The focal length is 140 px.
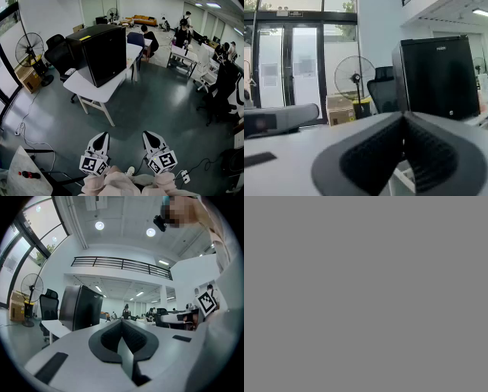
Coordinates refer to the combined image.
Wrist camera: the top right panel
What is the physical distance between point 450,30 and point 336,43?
372.9 centimetres

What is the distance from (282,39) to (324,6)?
134.4 centimetres

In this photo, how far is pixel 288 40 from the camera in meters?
3.247

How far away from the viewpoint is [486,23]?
3.674 meters

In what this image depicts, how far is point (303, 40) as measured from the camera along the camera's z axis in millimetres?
3354

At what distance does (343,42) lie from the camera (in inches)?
143.38

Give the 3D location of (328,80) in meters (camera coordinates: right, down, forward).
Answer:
(-0.921, -0.388, 3.664)

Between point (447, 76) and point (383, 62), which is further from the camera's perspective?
point (383, 62)

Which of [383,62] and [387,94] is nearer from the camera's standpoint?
[387,94]

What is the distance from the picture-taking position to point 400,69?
765 mm

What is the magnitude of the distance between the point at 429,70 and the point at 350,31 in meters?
3.450

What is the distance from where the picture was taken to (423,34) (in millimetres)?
3900

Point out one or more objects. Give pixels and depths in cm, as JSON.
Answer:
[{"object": "fridge", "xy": [438, 77], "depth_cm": 68.2}]

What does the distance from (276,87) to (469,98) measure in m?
3.700

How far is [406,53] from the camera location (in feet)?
2.213

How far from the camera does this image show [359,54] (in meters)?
3.758

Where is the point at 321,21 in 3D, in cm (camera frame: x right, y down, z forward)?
(-122.0, -182.1, 338.0)

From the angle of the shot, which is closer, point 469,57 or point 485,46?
point 469,57
